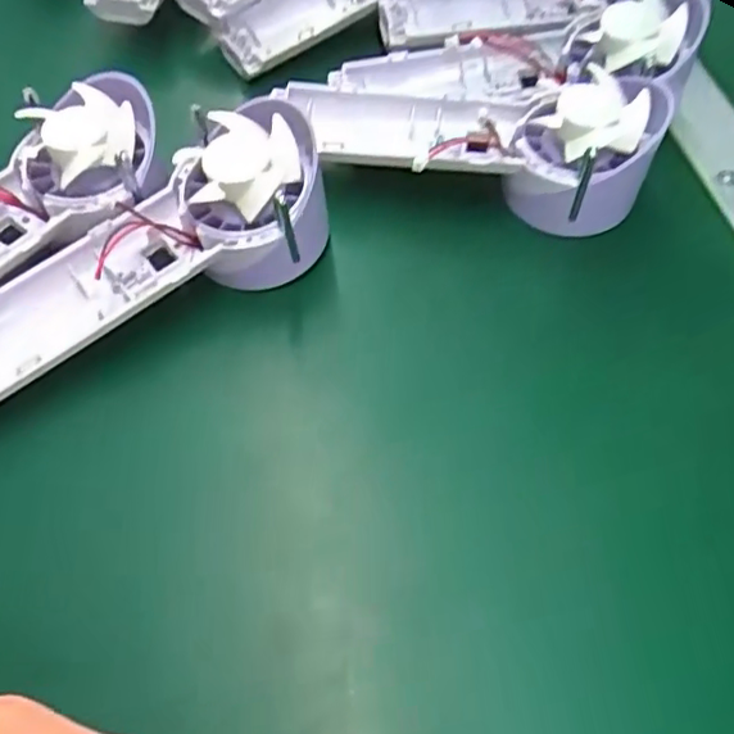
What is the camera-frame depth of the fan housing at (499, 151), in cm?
32.5
